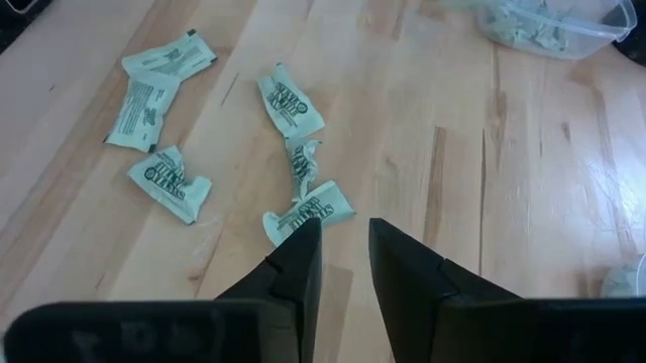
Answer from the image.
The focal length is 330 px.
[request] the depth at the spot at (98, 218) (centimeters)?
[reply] 19.4 centimeters, roughly.
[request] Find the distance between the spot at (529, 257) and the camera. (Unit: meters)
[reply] 0.239 meters, roughly.
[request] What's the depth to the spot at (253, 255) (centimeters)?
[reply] Looks like 20.3 centimeters.
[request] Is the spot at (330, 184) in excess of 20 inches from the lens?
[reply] No.
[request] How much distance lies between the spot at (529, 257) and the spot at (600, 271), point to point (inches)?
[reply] Around 2.3 inches.
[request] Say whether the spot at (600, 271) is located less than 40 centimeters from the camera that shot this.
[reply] Yes.
